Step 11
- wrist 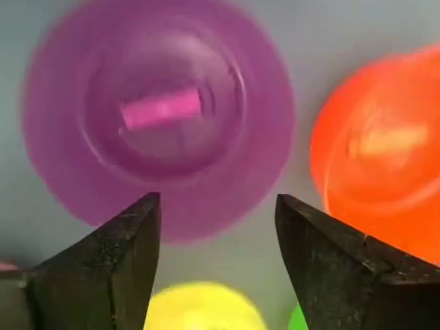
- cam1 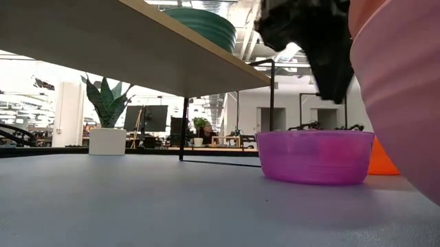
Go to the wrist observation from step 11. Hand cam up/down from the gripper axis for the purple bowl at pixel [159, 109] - Up
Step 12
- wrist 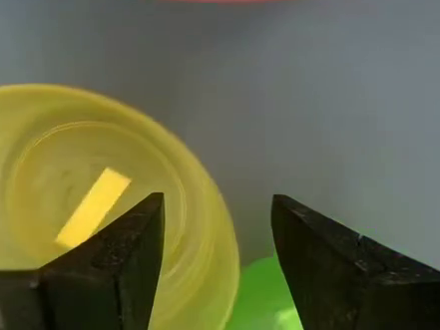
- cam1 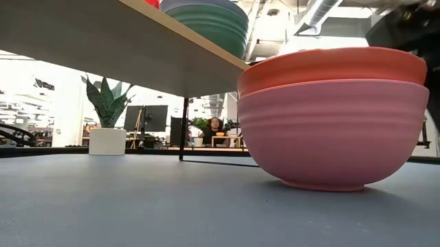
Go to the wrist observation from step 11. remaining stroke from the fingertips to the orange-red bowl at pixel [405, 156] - 0.092 m
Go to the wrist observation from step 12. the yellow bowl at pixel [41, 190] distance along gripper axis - 0.033 m
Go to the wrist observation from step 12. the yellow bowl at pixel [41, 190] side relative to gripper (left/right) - Left
